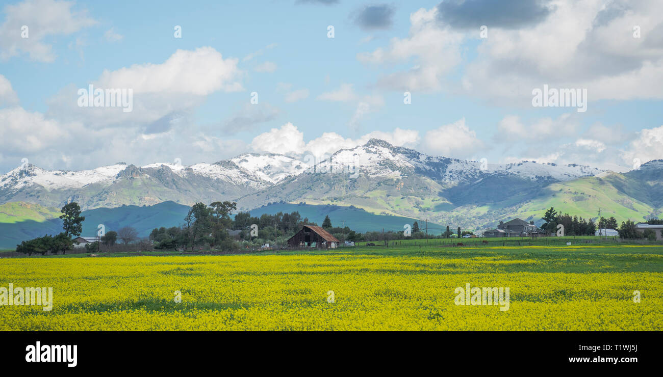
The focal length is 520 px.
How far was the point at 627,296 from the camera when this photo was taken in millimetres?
30797

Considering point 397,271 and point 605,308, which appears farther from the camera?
point 397,271

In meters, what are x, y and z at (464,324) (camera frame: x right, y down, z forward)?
(5.76, 5.89, 22.52)

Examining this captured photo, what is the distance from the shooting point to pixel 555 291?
32719mm

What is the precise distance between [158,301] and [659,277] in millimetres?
36142

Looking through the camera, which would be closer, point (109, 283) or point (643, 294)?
point (643, 294)

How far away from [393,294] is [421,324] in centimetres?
971

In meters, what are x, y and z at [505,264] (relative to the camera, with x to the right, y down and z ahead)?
(19.04, 8.36, 56.94)

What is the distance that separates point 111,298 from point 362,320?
17188 mm

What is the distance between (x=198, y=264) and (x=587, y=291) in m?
47.6

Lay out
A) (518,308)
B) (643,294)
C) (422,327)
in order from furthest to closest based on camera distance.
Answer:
1. (643,294)
2. (518,308)
3. (422,327)

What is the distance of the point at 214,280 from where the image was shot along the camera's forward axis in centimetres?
4322

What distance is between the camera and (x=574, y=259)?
62.7 metres

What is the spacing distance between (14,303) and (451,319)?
78.8ft

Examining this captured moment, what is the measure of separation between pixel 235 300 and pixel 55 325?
967cm

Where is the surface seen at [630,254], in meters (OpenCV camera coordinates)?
(39.52, 8.81, 68.75)

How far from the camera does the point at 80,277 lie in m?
46.7

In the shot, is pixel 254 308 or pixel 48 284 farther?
pixel 48 284

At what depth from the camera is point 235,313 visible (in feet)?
85.4

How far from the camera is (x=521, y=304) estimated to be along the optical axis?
27281mm

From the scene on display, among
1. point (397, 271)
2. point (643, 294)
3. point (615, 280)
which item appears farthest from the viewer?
point (397, 271)
